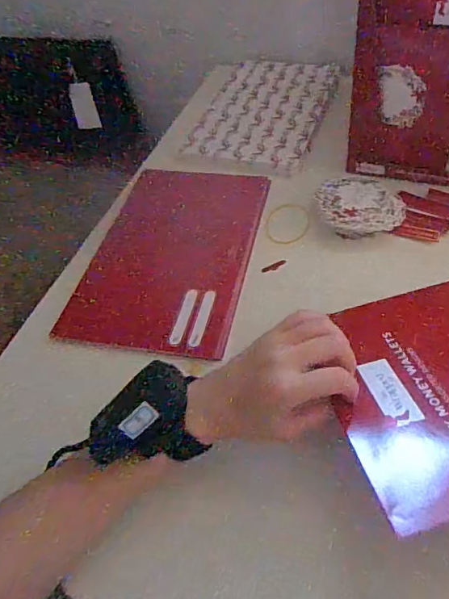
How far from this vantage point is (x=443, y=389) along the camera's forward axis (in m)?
0.335

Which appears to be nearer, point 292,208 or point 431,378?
point 431,378

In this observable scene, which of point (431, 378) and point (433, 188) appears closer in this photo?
point (431, 378)

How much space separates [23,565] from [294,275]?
1.040 feet

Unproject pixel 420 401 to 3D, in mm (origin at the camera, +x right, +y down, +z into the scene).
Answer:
(148, 75, 331)

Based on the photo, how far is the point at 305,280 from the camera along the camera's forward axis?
468mm

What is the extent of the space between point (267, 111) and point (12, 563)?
1.869ft

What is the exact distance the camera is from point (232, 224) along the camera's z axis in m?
0.524

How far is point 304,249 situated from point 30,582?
35.7cm

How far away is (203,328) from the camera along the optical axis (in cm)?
45.8

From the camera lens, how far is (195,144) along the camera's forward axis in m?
0.612

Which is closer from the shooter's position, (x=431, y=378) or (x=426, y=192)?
(x=431, y=378)

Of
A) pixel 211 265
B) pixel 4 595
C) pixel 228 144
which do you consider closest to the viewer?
pixel 4 595

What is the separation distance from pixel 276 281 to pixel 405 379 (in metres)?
0.177

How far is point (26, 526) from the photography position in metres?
0.329

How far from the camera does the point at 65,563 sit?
1.088 feet

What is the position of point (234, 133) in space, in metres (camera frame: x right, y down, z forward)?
(0.016, -0.238, 0.614)

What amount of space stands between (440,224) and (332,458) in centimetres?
29.4

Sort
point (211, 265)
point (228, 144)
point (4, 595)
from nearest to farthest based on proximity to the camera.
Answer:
1. point (4, 595)
2. point (211, 265)
3. point (228, 144)

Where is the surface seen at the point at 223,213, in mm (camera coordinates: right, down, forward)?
(0, -106, 531)

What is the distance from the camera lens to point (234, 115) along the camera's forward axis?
63.7cm

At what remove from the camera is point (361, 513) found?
334 mm

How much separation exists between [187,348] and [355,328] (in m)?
0.161
